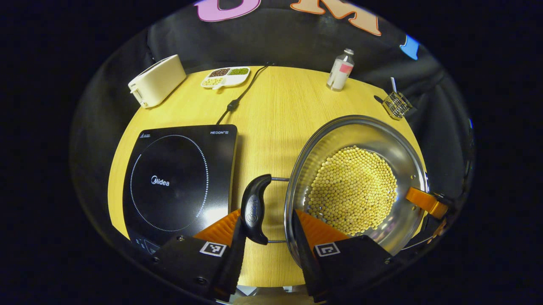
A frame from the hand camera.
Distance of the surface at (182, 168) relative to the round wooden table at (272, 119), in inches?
8.7
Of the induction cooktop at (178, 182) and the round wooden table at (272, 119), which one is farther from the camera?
round wooden table
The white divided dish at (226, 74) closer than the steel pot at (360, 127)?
Nope
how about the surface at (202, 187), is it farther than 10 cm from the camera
Yep
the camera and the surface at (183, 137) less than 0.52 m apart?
Yep
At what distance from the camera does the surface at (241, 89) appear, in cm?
35.8
